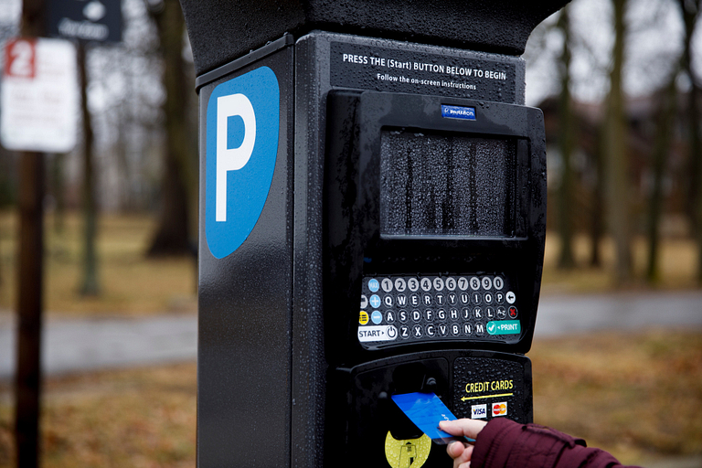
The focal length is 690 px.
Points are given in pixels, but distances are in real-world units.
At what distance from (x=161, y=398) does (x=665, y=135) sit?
14.9 meters

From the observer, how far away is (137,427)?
17.0ft

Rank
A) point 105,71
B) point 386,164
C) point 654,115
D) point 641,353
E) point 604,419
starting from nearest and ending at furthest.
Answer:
point 386,164 → point 604,419 → point 641,353 → point 105,71 → point 654,115

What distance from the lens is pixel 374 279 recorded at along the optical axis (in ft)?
4.76

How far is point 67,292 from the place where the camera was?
46.9 ft

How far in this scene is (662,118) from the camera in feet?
55.8

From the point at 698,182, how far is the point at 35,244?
1700 cm

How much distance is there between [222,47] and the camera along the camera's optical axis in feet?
5.56

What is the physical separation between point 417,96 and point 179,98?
1202 cm

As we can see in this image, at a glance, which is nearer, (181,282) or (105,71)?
(105,71)

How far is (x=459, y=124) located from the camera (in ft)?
4.84

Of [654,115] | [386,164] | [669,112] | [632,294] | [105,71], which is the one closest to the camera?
[386,164]

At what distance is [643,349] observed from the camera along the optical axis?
796 cm

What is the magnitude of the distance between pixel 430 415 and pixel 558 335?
8.18 meters

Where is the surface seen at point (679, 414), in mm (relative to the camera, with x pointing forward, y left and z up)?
(5547, -2649, -1455)

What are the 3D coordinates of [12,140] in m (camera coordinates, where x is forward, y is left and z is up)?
(3.88, 1.91, 0.53)

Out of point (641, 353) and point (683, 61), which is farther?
point (683, 61)

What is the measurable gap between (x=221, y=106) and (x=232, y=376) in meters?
0.65

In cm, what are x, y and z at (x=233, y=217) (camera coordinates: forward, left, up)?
(163, 28, 4)

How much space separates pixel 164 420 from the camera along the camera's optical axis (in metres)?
5.34

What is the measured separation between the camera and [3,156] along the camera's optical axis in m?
24.3

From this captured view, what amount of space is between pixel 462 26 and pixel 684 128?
3457cm

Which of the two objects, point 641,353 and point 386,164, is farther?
point 641,353
